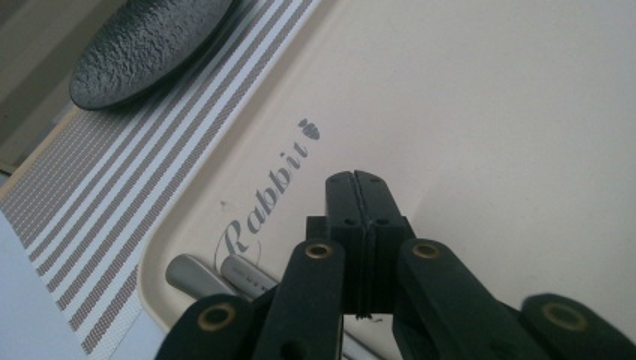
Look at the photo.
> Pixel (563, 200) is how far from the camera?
121mm.
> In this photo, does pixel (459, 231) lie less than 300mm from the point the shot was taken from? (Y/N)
Y.
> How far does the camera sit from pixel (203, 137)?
231mm.
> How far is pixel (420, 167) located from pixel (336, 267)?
99mm.
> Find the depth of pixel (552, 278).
111mm.
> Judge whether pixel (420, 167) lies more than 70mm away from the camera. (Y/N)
Y.
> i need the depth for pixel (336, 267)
64mm.
